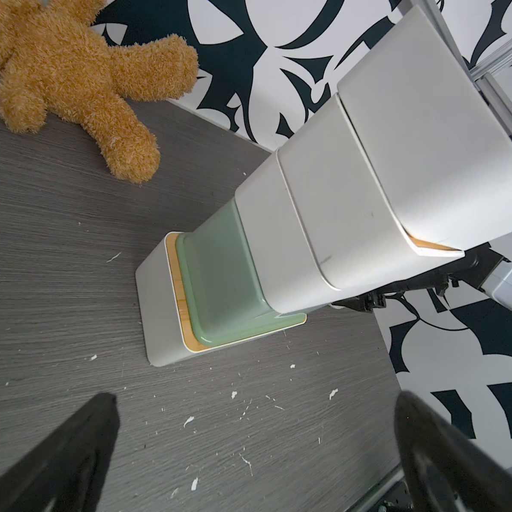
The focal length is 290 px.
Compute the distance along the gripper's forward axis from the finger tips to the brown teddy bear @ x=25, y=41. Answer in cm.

33.8 cm

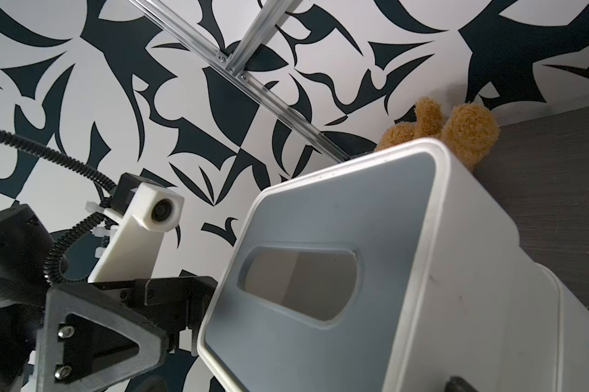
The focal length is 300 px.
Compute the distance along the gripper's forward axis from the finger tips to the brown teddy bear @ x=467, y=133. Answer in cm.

34.8 cm

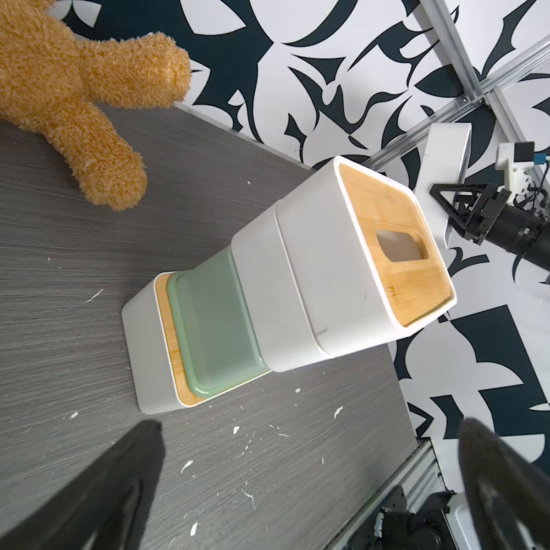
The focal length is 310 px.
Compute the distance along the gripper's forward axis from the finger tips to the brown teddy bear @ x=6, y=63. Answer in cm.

28.9 cm

